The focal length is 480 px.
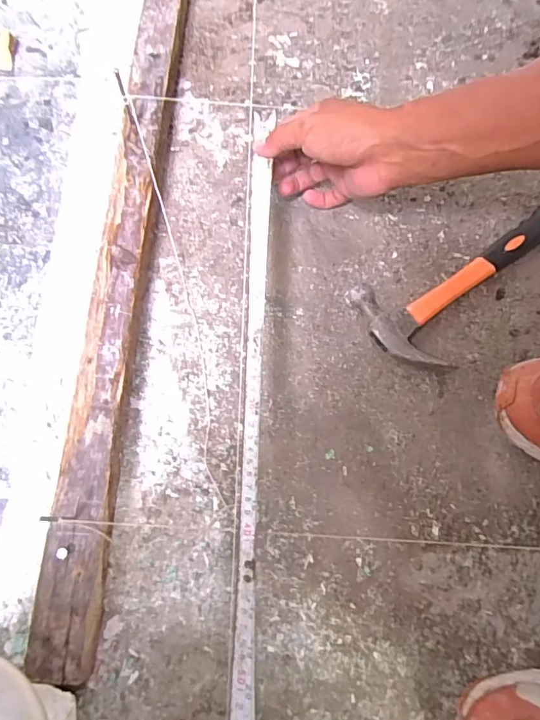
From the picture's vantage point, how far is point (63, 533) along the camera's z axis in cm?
39.3

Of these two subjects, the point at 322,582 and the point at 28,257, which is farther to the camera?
the point at 28,257

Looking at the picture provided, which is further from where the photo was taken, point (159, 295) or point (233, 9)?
point (233, 9)

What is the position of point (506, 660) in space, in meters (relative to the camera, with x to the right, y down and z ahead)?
(0.202, 0.258, 0.413)

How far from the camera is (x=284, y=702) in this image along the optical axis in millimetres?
393

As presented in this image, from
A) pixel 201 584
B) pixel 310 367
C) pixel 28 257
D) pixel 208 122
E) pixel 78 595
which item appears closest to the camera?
pixel 78 595

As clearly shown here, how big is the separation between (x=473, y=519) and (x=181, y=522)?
0.272m

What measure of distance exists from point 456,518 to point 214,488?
0.227 m

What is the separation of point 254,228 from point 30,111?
1.599ft

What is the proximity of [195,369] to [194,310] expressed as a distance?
0.061 metres

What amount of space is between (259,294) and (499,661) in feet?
1.245

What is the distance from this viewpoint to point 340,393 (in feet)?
1.566

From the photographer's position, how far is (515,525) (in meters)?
0.451

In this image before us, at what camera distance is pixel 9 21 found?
74.2cm

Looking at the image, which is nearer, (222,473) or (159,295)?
(222,473)

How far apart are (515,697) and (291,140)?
0.493 meters

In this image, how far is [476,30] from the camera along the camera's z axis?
24.32 inches

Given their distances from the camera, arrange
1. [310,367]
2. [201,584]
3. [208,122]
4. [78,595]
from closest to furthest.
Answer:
[78,595], [201,584], [310,367], [208,122]

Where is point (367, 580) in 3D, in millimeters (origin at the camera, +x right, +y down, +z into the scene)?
(87, 197, 427)

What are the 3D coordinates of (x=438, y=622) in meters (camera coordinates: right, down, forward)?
(0.148, 0.230, 0.420)

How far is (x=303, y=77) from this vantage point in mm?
586

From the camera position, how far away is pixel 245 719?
1.068 feet

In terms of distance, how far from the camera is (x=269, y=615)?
0.415 m
